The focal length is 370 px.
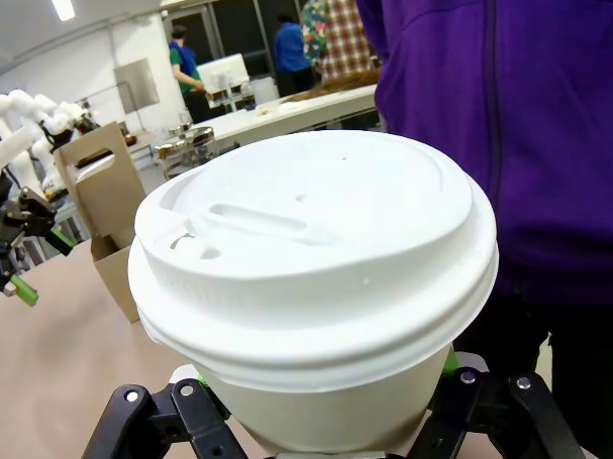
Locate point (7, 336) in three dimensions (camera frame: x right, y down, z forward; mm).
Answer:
(-484, 171, 435)

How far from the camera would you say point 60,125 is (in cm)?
172.8

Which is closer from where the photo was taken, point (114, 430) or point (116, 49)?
point (114, 430)

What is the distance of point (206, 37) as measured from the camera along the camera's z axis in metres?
5.553

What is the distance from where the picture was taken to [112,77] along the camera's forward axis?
16.852 ft

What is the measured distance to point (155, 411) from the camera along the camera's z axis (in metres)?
0.089

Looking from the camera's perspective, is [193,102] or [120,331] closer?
[120,331]

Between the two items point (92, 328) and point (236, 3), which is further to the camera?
point (236, 3)

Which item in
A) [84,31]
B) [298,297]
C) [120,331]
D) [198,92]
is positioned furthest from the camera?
[84,31]

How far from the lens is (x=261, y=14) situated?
572.3 cm

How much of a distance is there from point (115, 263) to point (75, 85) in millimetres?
6195

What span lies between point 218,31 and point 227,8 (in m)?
0.468

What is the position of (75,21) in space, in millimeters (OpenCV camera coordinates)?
(-3562, -3211, 4214)

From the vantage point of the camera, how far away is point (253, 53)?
5.940 meters

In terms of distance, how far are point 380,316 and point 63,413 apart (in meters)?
0.385

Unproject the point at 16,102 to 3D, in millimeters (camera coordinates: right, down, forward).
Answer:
(-1580, -698, 1471)

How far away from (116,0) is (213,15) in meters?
1.760

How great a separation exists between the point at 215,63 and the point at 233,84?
39.8cm

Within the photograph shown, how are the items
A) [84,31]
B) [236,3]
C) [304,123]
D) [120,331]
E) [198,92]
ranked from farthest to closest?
1. [236,3]
2. [84,31]
3. [198,92]
4. [304,123]
5. [120,331]

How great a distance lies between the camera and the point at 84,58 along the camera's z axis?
4781mm

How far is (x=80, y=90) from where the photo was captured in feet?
16.126

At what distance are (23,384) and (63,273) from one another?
30.5 centimetres

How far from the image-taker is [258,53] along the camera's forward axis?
5957 mm
